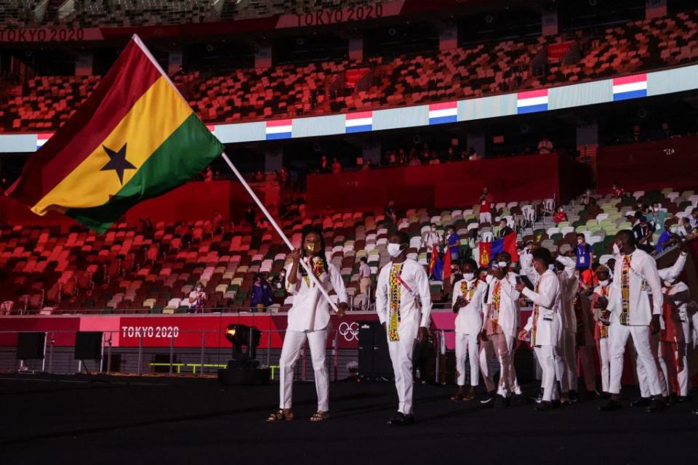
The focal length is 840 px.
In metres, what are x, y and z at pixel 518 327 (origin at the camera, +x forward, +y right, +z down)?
(10.98, 2.22, 1.25)

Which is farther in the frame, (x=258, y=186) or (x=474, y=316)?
(x=258, y=186)

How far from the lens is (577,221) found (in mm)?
23500

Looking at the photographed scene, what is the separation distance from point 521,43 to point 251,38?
12092mm

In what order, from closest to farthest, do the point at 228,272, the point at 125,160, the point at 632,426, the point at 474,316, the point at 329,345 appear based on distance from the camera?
1. the point at 632,426
2. the point at 125,160
3. the point at 474,316
4. the point at 329,345
5. the point at 228,272

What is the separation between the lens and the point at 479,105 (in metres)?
28.9

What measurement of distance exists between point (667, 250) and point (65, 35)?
3029cm

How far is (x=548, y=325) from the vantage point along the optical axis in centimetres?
955

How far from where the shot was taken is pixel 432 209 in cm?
2788

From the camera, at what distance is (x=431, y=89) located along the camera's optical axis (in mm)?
31375

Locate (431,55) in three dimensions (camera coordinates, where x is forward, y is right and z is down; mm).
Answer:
(34156, 3373, -7236)

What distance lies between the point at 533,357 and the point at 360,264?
21.0ft

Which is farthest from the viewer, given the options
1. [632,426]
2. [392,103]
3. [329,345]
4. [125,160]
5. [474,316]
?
[392,103]

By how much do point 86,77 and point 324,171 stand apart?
14.0 metres

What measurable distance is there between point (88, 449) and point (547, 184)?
21.7 metres

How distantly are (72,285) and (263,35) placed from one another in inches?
589

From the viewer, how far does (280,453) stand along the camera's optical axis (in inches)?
233

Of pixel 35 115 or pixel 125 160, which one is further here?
pixel 35 115

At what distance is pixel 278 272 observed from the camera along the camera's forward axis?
25266 millimetres

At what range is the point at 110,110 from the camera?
32.0 feet

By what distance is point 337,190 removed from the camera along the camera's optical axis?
96.9ft

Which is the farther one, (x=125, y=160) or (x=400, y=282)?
(x=125, y=160)

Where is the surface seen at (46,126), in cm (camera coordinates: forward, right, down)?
(3409, -1232, -435)
